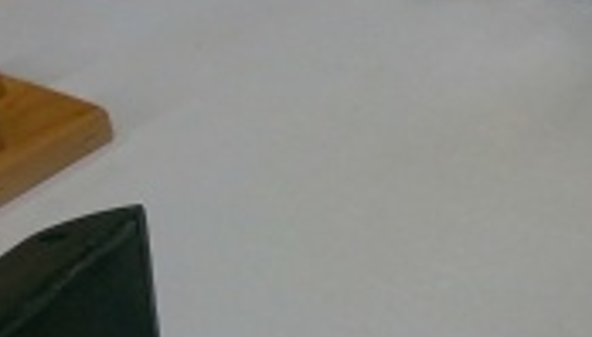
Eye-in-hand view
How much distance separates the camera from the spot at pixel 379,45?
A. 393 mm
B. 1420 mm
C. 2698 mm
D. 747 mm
A. 393 mm
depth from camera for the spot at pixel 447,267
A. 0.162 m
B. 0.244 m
B. 0.244 m
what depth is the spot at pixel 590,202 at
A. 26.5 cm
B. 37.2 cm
A. 26.5 cm
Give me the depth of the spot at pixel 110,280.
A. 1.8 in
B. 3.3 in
B. 3.3 in
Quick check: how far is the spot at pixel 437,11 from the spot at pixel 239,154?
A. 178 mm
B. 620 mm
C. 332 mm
A. 178 mm
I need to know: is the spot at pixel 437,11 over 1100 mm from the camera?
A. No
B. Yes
A. No
